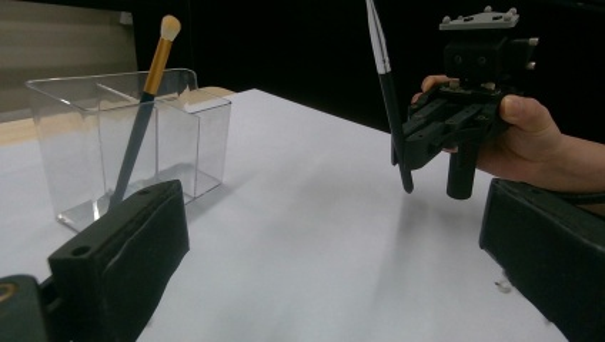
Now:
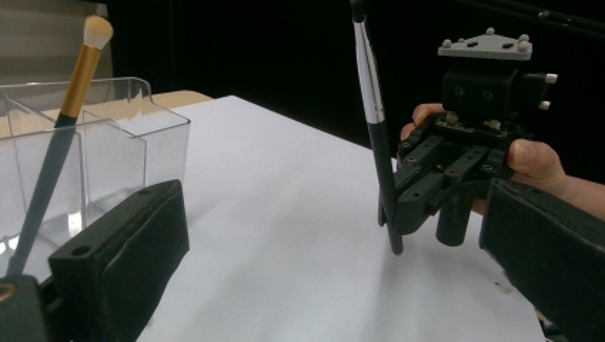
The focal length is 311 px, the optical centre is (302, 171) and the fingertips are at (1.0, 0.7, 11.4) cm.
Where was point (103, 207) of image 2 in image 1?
[168, 175]
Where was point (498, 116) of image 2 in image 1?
[493, 78]
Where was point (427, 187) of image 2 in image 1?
[429, 130]
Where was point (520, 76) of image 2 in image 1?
[508, 42]
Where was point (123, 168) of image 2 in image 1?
[184, 139]
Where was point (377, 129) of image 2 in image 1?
[385, 83]
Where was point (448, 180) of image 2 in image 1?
[448, 127]
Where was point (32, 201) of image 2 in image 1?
[122, 164]
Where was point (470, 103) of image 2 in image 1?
[467, 68]
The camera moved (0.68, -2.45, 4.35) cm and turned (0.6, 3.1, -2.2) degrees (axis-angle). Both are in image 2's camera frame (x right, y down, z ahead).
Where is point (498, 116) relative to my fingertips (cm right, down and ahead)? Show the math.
In image 1: (493, 78)
Lens distortion: small
With the camera's turn undone = (493, 78) rotated by (-0.6, -3.1, 2.2) degrees = (473, 91)
Shift in x = 473 - 498 = -25 px
Pixels from centre = 473 - 302 = 171 px
Depth = (focal length * move right - pixels from centre * move ahead) / shift = (311 * 0.68 - 171 * 4.35) / (-25) = (211.48 - 743.85) / (-25) = -532.37 / (-25) = 21.3 cm
Right of the camera ~ 13.6 cm
Down from the camera ~ -3.8 cm
Offset = (right, down, depth) - fingertips = (13.6, -3.8, 21.3) - (1.0, 0.7, 11.4) = (12.6, -4.5, 9.9) cm
Between the fingers? no
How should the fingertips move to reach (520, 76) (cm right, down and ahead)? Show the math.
In image 1: (508, 42)
Lens distortion: small
With the camera's turn undone = (508, 42) rotated by (-0.6, -3.1, 2.2) degrees = (488, 57)
Shift in x = 488 - 520 = -32 px
Pixels from centre = 488 - 302 = 186 px
Depth = (focal length * move right - pixels from centre * move ahead) / shift = (311 * 0.68 - 186 * 4.35) / (-32) = (211.48 - 809.1) / (-32) = -597.62 / (-32) = 18.7 cm
Right of the camera = (x - centre x) * depth / focal length = (520 - 302) * 18.7 / 311 = 13.1 cm
Down from the camera = (y - centre y) * depth / focal length = (76 - 171) * 18.7 / 311 = -5.7 cm
Offset = (right, down, depth) - fingertips = (13.1, -5.7, 18.7) - (1.0, 0.7, 11.4) = (12.1, -6.4, 7.3) cm
Between the fingers? no
